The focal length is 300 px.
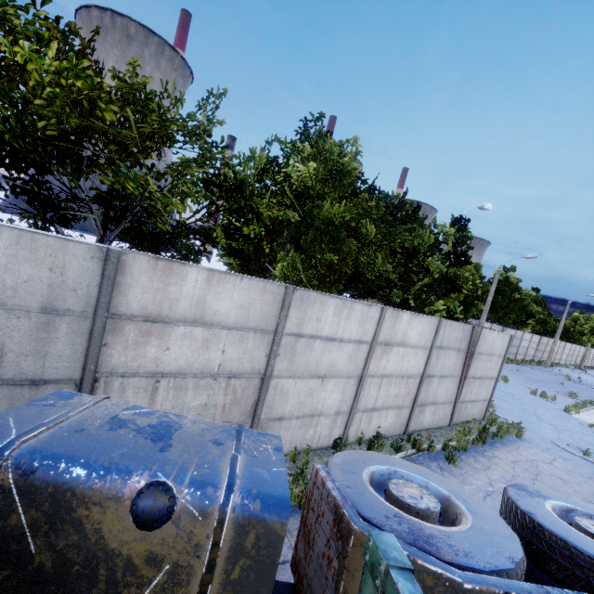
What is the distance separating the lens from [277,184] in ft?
23.1

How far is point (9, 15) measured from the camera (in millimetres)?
3969

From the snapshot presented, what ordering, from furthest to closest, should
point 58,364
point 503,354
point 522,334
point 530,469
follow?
point 522,334 → point 503,354 → point 530,469 → point 58,364

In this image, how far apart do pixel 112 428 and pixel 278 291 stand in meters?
4.20

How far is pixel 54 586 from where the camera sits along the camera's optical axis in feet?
3.59

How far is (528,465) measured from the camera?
368 inches

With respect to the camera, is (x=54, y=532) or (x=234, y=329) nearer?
(x=54, y=532)

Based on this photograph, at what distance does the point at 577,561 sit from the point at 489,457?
901cm

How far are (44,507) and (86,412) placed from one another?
1.77 ft

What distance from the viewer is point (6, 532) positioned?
1088mm

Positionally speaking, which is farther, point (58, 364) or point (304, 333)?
point (304, 333)

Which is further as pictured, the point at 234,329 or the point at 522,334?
the point at 522,334

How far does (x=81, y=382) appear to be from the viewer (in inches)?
161

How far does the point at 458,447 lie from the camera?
9.05m

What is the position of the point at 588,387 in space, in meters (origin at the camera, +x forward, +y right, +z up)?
(30.52, 29.99, -9.30)

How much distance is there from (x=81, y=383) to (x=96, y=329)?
2.71ft

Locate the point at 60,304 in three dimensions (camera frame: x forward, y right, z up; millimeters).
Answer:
(3729, -2965, -99)

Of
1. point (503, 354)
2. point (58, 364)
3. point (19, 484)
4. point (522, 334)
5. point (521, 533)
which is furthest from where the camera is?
point (522, 334)

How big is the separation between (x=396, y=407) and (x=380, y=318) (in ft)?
10.5

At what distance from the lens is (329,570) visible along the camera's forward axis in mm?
1592

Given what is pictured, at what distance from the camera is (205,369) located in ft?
16.8

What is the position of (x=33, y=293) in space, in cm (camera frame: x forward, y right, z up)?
(356, -315, 4)

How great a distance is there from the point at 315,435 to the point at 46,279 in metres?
5.96
